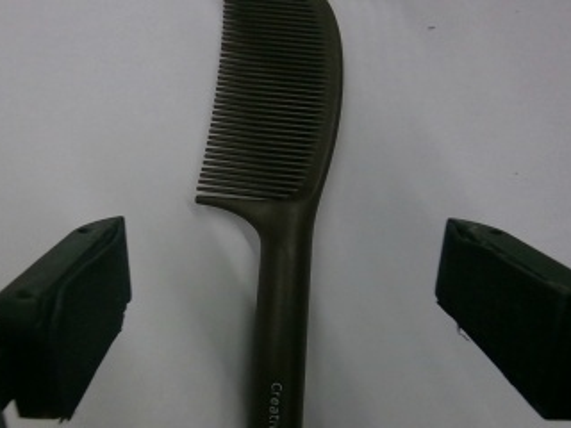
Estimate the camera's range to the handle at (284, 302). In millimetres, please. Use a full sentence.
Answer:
In camera coordinates, the handle at (284, 302) has a depth of 132 millimetres.
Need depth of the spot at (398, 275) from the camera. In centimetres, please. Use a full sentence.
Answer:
The distance between the lens and the spot at (398, 275) is 15.8 centimetres.
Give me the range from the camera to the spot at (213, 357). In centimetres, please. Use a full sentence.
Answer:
Seen from the camera, the spot at (213, 357) lies at a depth of 13.9 centimetres.
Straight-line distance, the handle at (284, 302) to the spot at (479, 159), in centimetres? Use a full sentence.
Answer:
As the crow flies, the handle at (284, 302) to the spot at (479, 159) is 10.6 centimetres.
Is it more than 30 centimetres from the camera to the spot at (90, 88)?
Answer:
no
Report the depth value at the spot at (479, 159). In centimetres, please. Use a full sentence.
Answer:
The camera sees the spot at (479, 159) at a depth of 17.3 centimetres.
